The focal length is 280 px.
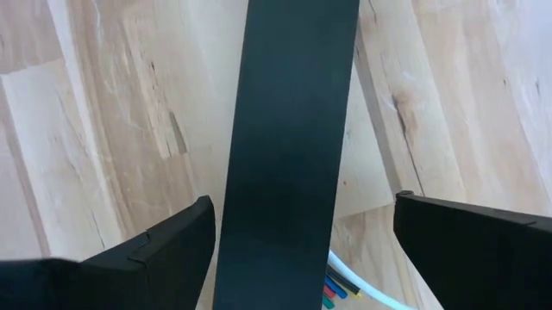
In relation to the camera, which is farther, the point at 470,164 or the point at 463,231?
the point at 470,164

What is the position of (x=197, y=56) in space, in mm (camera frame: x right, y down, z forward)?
(-50, -64, 178)

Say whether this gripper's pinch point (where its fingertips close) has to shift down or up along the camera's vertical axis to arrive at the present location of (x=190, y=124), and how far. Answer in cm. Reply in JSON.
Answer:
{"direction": "up", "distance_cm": 3.9}

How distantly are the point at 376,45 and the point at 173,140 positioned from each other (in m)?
0.14

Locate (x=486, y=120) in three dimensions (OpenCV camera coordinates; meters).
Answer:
(0.130, -0.022, 0.171)

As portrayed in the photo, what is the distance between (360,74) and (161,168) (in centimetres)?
13.9

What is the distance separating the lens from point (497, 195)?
0.562 feet

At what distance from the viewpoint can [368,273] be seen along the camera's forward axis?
175 mm

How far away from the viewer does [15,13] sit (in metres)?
0.18

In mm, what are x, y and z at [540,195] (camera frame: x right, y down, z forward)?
(162, 24, 170)

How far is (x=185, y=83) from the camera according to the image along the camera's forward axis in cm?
17.8

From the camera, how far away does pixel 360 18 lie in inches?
6.85

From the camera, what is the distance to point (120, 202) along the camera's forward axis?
18.0 centimetres

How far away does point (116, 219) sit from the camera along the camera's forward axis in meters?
0.18

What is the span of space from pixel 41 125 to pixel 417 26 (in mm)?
248

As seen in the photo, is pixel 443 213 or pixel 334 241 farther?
pixel 334 241

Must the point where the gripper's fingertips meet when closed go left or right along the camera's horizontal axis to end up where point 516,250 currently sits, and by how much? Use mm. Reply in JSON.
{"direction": "right", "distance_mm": 42}

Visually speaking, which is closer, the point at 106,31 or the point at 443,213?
the point at 443,213

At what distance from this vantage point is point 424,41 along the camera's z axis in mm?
172

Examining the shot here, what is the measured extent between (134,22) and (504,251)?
214 millimetres

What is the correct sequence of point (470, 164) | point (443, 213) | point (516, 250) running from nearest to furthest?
1. point (516, 250)
2. point (443, 213)
3. point (470, 164)

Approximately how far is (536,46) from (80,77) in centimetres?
28.7

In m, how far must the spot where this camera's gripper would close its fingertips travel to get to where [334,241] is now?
0.08

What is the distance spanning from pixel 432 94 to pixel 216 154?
139mm

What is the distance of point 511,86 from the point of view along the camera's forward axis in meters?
0.17

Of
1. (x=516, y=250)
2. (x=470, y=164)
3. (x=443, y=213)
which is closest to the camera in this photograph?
(x=516, y=250)

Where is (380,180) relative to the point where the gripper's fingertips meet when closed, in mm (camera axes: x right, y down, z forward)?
(54, -4, 65)
